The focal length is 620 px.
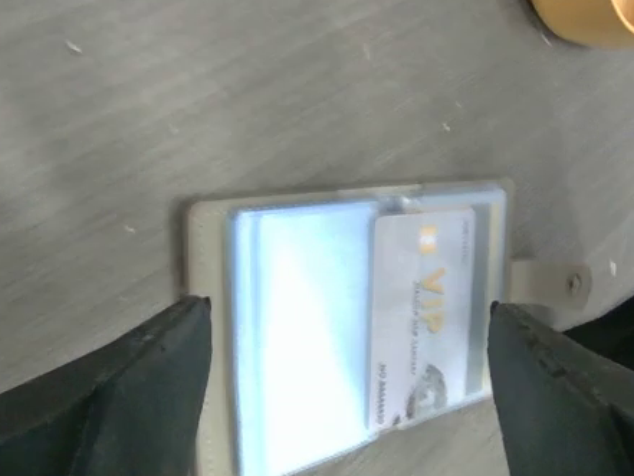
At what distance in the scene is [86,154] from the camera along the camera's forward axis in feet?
0.59

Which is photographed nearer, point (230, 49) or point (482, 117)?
point (230, 49)

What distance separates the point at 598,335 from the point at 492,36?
0.15 m

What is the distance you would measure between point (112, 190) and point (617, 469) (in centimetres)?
15.3

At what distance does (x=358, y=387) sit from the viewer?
23.3cm

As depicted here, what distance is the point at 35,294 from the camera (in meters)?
0.18

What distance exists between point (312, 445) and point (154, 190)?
10.8 centimetres

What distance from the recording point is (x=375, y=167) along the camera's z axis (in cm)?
23.9

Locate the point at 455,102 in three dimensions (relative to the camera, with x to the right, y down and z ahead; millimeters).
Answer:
(59, -57, 259)

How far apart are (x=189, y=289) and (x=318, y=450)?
0.08 metres

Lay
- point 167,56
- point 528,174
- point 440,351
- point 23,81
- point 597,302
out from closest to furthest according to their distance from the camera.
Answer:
point 23,81
point 167,56
point 440,351
point 528,174
point 597,302

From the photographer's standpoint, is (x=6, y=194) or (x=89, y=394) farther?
(x=6, y=194)

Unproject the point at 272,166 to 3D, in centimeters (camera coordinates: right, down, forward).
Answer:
(-1.5, -2.5, 21.3)

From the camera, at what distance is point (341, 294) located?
22.2cm

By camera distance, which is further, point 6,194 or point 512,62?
point 512,62

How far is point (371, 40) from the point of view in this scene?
9.03 inches

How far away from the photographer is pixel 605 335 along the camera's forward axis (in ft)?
0.92

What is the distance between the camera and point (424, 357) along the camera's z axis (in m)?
0.25

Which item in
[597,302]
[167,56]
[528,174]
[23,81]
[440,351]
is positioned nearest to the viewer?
[23,81]

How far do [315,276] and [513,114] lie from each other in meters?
0.13

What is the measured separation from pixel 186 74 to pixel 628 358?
0.22m

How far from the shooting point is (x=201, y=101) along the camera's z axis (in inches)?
7.71

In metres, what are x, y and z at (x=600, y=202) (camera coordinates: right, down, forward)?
(0.157, -0.020, 0.334)
